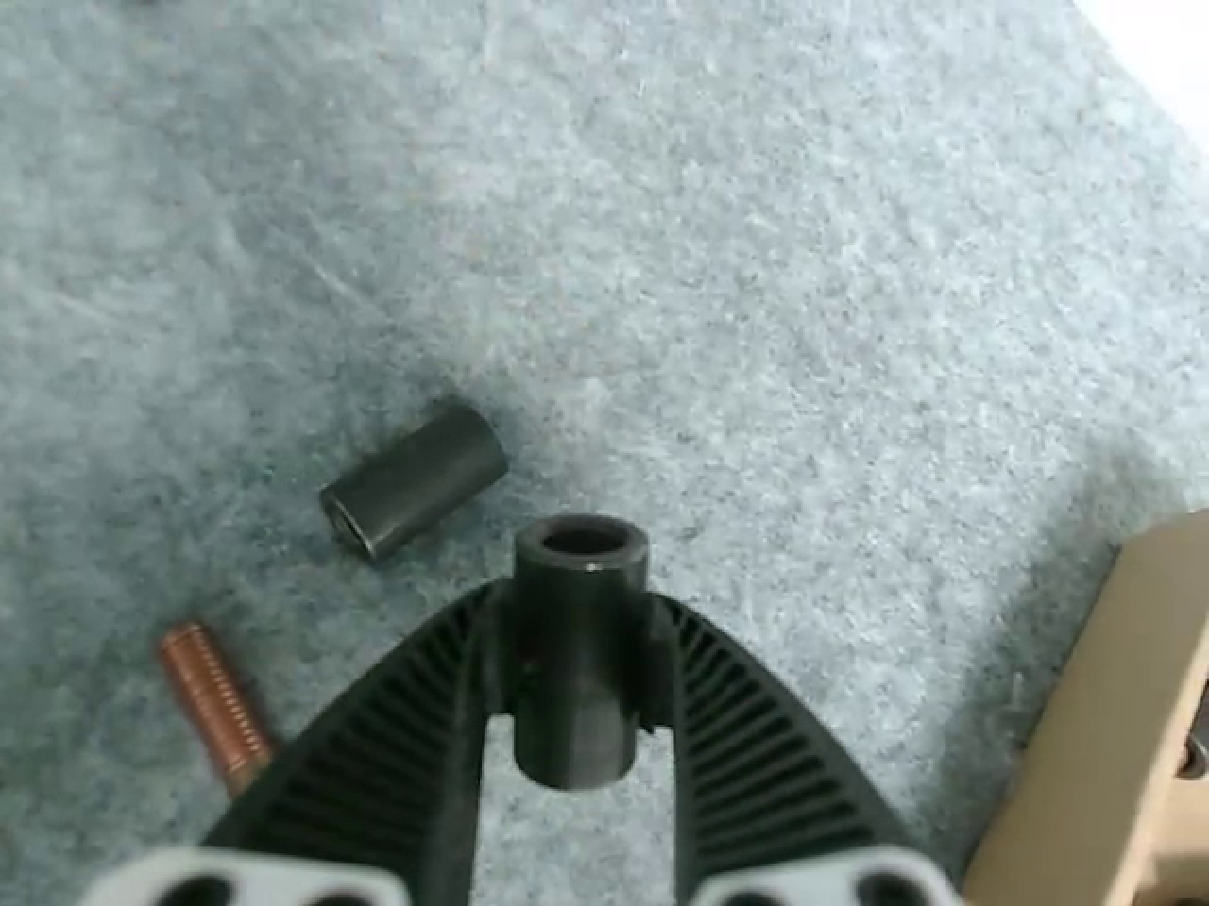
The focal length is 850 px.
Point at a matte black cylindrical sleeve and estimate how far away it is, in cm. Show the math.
Position in the image: (397, 495)
Opposite edges: (337, 535), (492, 431)
Size in the image = √((492 - 337)² + (535 - 431)²) = 187 px
Real size ≈ 3.6 cm
Distance = focal length × real size / size in the image = 850 × 3.6 / 187 = 16.4 cm
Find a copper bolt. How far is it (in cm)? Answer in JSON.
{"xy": [212, 699], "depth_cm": 14.6}
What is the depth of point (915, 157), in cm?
26.9
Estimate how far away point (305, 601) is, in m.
0.161
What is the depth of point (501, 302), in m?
0.198
